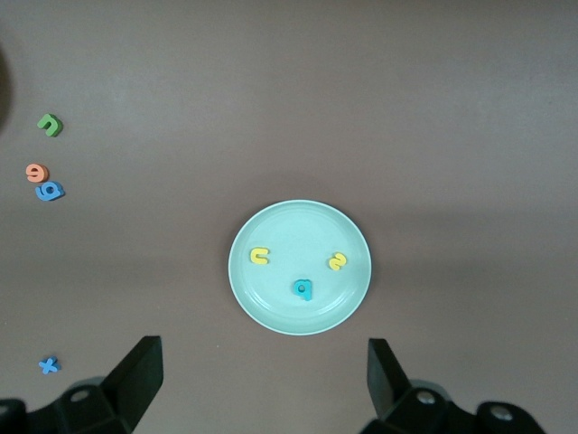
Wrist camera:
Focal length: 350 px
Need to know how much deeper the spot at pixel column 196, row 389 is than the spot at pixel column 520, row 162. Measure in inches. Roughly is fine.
3
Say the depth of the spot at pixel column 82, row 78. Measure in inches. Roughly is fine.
18
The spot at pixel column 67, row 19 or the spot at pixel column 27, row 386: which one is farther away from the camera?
spot at pixel column 27, row 386
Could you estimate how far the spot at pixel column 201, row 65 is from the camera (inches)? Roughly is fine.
18
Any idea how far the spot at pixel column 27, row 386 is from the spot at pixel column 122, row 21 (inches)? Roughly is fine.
23
